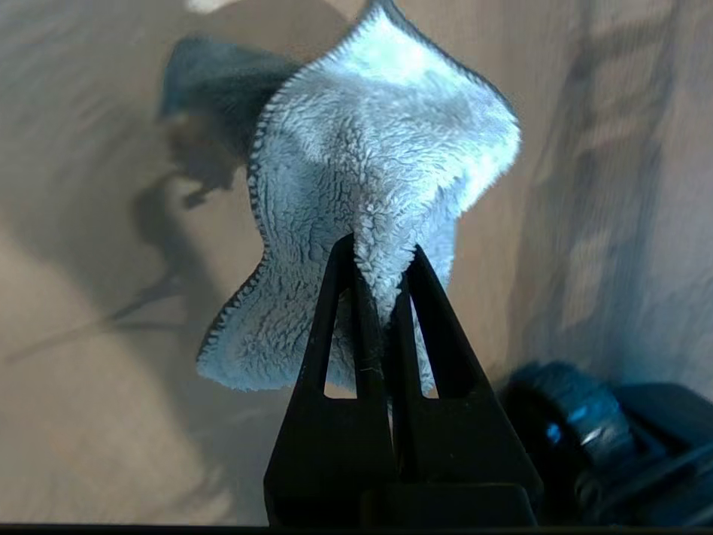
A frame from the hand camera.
For the surface at x=514, y=391 versus the surface at x=4, y=147, closer to the camera is the surface at x=4, y=147.
The surface at x=260, y=28 lies at roughly 30.0 cm from the camera.
When the surface at x=128, y=44 and the surface at x=675, y=210 are compared by distance to the camera, the closer is the surface at x=128, y=44.
The depth of the surface at x=386, y=91 is 14.7 cm.
The image puts the surface at x=235, y=150 at a depth of 33.5 cm.
From the surface at x=514, y=391 to the surface at x=386, y=91 it is 50.8 cm.
